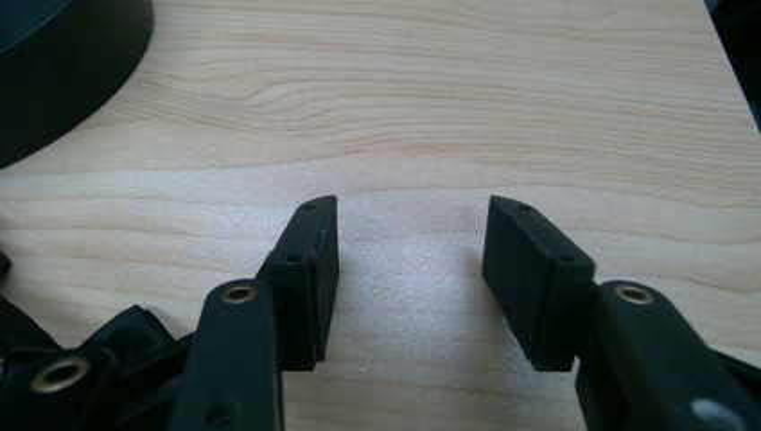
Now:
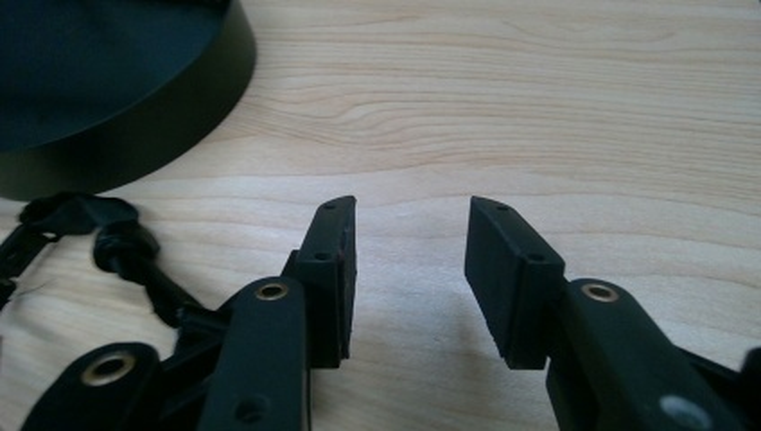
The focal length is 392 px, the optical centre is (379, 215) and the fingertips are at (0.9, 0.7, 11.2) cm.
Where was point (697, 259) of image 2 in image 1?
[646, 256]
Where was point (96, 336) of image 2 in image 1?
out of view
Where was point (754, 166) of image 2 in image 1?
[699, 153]
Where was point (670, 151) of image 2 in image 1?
[615, 137]
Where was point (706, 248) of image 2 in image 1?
[655, 243]
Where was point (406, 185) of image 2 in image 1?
[329, 178]
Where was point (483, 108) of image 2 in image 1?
[418, 89]
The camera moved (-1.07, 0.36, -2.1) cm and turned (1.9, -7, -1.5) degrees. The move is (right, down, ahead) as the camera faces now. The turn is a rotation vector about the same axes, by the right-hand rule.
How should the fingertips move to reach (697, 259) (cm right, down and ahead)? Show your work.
In image 1: (646, 256)
Lens distortion: small
Corrected for the turn = (646, 256) rotated by (-1.9, 7, 1.5) degrees = (723, 282)
Shift in x = 723 − 697 = 26 px
Pixels from centre = 723 − 379 = 344 px
Depth = (focal length × move right − pixels from centre × move ahead) / shift = (392 × (-1.07) − 344 × (-2.1)) / 26 = (-419.44 − (-722.4)) / 26 = 302.96 / 26 = 11.7 cm
Right of the camera = (x − centre x) × depth / focal length = (697 − 379) × 11.7 / 392 = 9.5 cm
Down from the camera = (y − centre y) × depth / focal length = (259 − 215) × 11.7 / 392 = 1.3 cm
Offset = (right, down, depth) − fingertips = (9.5, 1.3, 11.7) − (0.9, 0.7, 11.2) = (8.6, 0.6, 0.5) cm
Between the fingers? no
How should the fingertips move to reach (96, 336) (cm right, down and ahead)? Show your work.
In image 1: out of view, so can't triangulate
Depth ≈ 12.8 cm
Right of the camera ≈ -9.4 cm
Down from the camera ≈ 4.0 cm
Offset = (right, down, depth) − fingertips = (-9.4, 4.0, 12.8) − (0.9, 0.7, 11.2) = (-10.3, 3.3, 1.6) cm
Between the fingers? no
